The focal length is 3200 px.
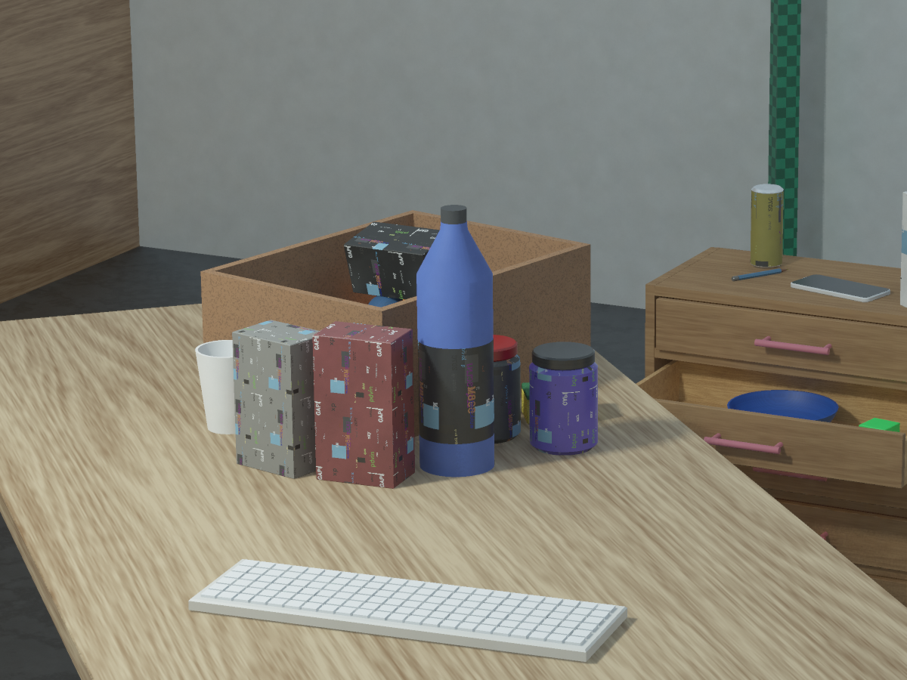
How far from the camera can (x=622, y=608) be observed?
10.718 ft

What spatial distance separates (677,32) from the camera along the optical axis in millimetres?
6898

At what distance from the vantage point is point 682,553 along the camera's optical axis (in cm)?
346.3

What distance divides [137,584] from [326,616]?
0.248 m

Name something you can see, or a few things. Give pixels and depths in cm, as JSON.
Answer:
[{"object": "box", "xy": [388, 258], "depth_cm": 401.6}]

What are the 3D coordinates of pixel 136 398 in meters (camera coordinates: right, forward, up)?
(-0.400, 4.037, -0.074)

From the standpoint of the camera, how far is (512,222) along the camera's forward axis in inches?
283.77

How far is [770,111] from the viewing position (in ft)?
21.871

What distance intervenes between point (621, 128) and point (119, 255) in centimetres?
133.4

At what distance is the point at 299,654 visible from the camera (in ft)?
10.481

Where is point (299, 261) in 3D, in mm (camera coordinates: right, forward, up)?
(-196, 4090, 100)

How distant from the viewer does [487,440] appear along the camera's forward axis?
12.238 feet

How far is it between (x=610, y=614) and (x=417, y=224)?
43.47 inches

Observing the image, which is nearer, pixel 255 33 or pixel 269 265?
pixel 269 265

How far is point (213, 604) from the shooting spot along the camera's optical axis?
3.300m

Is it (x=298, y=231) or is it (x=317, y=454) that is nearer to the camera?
(x=317, y=454)

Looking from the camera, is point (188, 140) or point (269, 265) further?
point (188, 140)

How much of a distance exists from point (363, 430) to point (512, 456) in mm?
209
